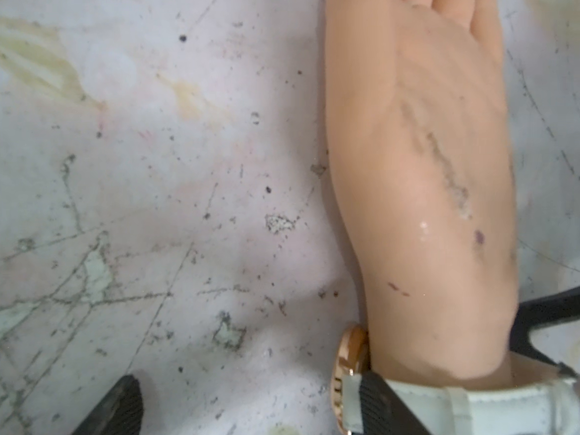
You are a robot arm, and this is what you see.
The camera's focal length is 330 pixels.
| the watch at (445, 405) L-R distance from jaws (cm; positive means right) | 6 |
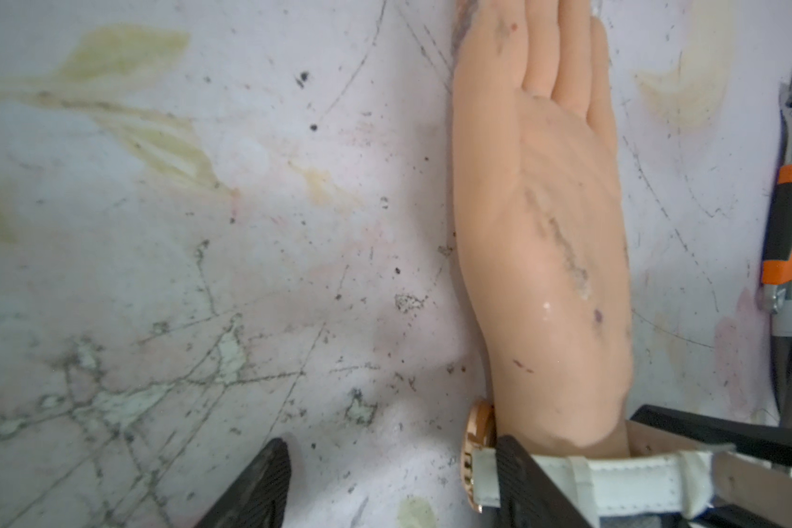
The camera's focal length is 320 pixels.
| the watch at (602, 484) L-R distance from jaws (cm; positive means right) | 6 |
